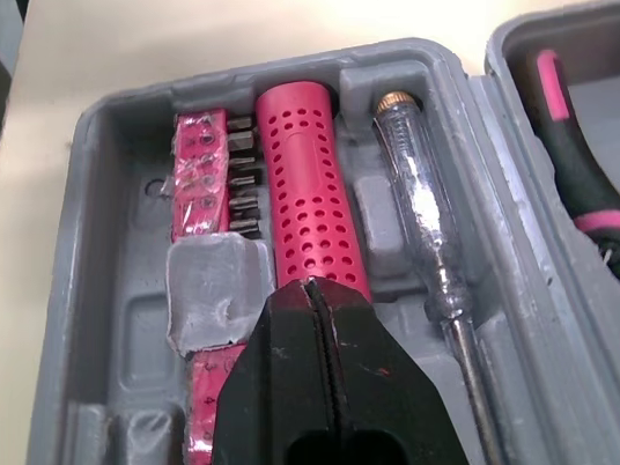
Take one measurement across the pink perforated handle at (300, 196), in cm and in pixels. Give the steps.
Real size ≈ 2.0 cm
Edge pixels: (271, 202), (345, 188)
Apparent size = √((345 − 271)² + (202 − 188)²) = 75 px
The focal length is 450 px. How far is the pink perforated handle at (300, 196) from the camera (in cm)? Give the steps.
Distance = focal length × real size / apparent size = 450 × 2.0 / 75 = 12.0 cm
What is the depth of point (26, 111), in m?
0.176
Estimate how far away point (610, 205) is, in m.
0.101
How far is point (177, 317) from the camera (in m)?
0.108
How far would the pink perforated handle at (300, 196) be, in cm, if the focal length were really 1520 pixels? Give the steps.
Distance = focal length × real size / apparent size = 1520 × 2.0 / 75 = 40.5 cm
